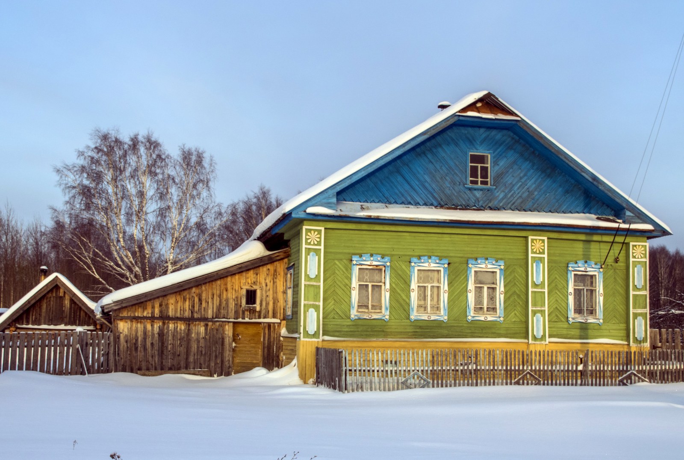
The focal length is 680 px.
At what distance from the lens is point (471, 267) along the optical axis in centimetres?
1784

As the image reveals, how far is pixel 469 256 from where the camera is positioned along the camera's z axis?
17.9 m

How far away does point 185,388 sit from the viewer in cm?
1492

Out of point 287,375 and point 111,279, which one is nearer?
point 287,375

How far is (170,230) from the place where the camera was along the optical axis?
33000 mm

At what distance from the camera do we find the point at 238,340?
1908cm

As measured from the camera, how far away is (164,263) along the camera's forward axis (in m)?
34.4

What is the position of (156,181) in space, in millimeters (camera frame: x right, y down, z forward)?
(-8818, -2293, 32281)

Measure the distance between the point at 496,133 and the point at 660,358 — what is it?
7078 millimetres

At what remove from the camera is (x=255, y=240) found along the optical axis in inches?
871

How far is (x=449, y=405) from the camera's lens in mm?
12117

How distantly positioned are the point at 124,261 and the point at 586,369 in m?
24.1

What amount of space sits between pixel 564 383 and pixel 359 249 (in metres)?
5.90

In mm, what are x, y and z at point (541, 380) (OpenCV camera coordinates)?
(4790, 3596, 16297)

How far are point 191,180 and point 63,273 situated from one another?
30205 millimetres

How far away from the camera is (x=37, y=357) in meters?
16.1

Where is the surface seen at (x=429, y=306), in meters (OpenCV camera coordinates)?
(2.26, 1.97, 17.58)

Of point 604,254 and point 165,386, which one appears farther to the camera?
point 604,254

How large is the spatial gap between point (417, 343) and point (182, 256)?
18016 mm

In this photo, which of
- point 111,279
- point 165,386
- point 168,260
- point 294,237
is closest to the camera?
point 165,386

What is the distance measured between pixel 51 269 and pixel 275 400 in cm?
5290

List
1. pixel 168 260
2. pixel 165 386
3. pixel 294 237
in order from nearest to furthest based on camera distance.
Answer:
1. pixel 165 386
2. pixel 294 237
3. pixel 168 260
